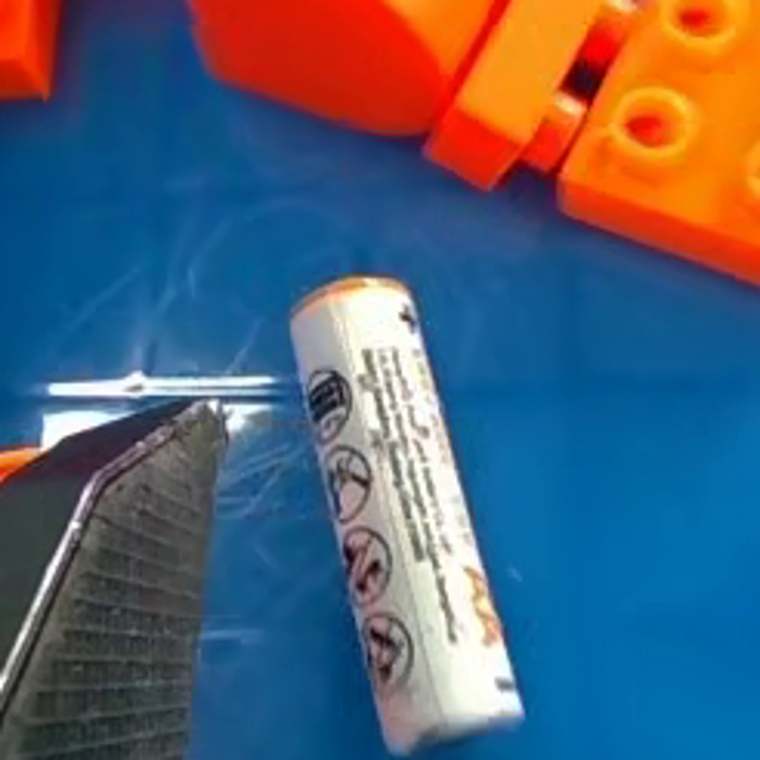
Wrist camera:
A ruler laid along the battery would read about 1.9 inches.
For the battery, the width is 0.5 inches.
